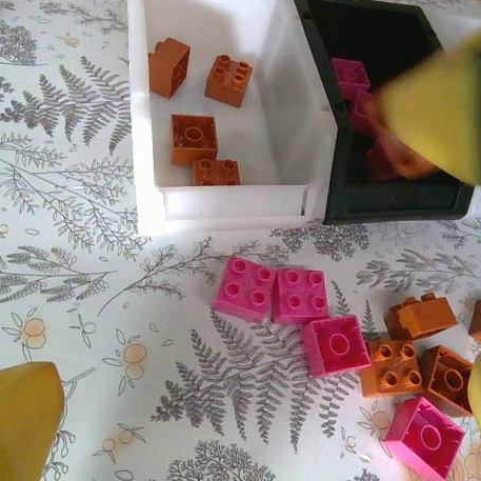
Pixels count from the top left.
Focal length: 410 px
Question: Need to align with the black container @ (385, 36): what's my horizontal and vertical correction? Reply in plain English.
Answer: 11.0cm right and 6.8cm up.

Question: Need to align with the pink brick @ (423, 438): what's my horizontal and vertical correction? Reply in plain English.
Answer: 9.3cm right and 13.8cm down.

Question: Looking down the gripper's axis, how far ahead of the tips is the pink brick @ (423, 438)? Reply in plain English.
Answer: Around 8.8cm forward.

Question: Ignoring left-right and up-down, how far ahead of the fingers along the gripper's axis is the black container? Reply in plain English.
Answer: 32.7cm forward.

